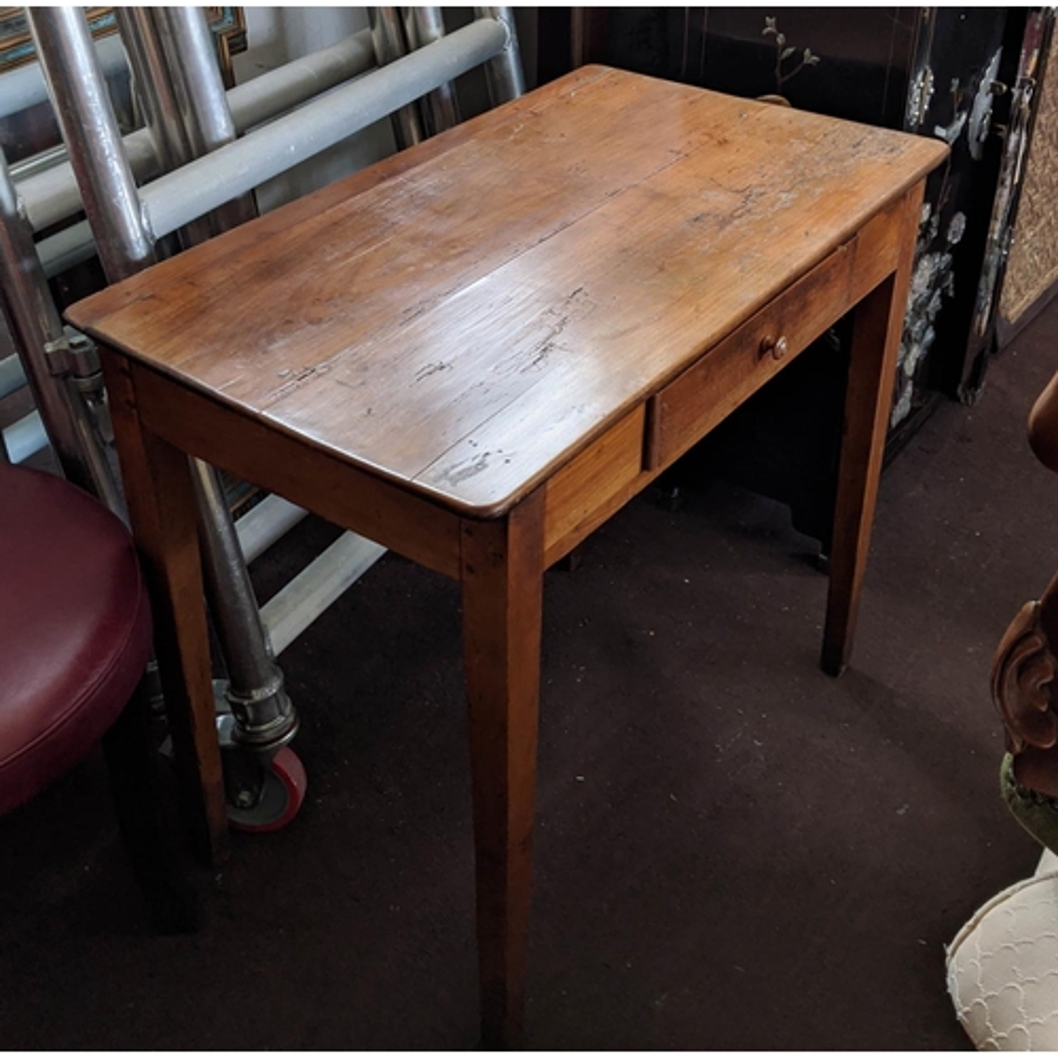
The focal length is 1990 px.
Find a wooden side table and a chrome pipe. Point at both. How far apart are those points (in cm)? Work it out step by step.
Wooden side table: at (508, 381), depth ≈ 236.8 cm
Chrome pipe: at (316, 125), depth ≈ 283.8 cm
Difference across the image ≈ 48.8 cm
Depth difference = 283.8 - 236.8 = 47.0 cm
Total distance = √(difference across the image² + depth difference²) = √(48.8² + 47.0²) = 67.8 cm
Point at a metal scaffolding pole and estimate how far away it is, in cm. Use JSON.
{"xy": [244, 111], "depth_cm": 299.8}
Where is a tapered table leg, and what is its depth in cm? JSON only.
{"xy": [504, 748], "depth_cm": 241.8}
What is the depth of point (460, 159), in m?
2.83
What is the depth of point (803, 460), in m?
3.56
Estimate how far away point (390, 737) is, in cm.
328.9
